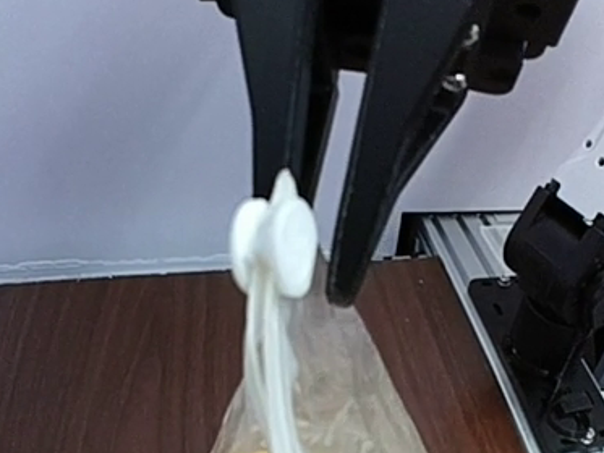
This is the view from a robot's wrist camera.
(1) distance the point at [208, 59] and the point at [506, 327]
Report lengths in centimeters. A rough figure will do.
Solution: 36 centimetres
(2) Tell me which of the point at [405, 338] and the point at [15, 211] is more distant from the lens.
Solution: the point at [15, 211]
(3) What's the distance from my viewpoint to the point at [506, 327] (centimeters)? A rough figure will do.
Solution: 45 centimetres
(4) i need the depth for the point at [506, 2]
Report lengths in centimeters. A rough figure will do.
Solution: 12 centimetres
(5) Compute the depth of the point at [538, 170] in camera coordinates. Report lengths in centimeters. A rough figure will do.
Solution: 58 centimetres
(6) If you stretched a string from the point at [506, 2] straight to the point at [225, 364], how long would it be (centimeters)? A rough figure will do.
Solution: 36 centimetres
